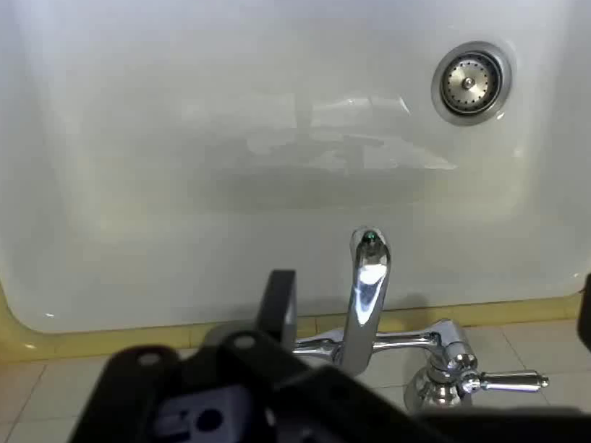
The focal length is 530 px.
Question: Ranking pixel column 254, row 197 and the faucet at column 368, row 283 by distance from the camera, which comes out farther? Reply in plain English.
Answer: Pixel column 254, row 197 is the more distant one.

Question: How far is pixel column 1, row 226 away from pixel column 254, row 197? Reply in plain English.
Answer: Roughly 25.4 centimetres.

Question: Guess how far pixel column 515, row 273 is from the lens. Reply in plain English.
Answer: The depth is 66.3 centimetres.

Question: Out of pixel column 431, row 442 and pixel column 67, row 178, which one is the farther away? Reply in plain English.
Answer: That would be pixel column 67, row 178.

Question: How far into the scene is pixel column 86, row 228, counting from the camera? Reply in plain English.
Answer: About 59.8 centimetres from the camera.

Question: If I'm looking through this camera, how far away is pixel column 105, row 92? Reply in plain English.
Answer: I'd estimate 53.8 centimetres.

